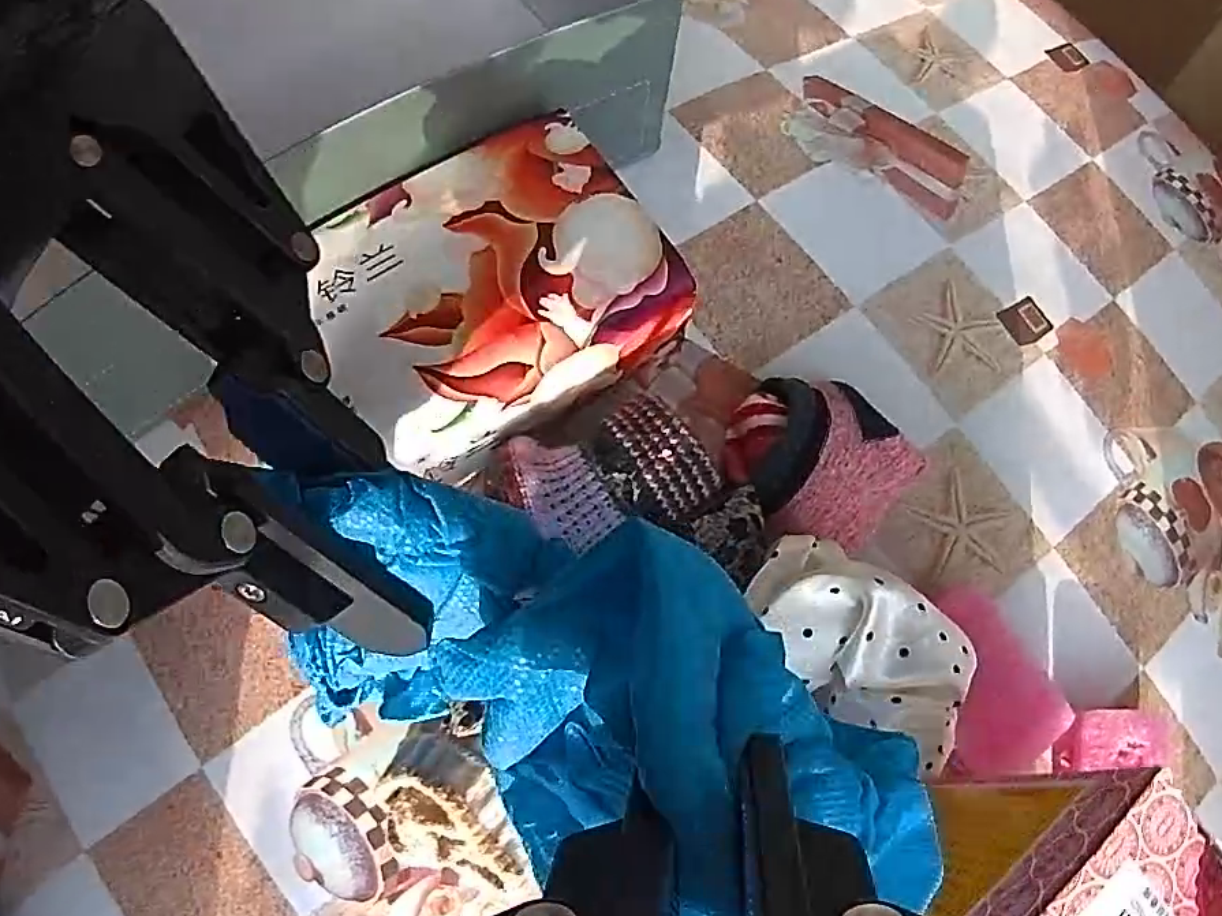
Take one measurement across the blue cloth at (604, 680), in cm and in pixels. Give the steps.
Actual span ≈ 5.3 cm
Edge pixels: (508, 810), (701, 552)
Span in the image = sqrt((701 - 508)^2 + (810 - 552)^2) = 322 px
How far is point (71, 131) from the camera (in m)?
0.099
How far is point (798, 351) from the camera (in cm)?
33.7
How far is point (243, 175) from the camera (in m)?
0.139
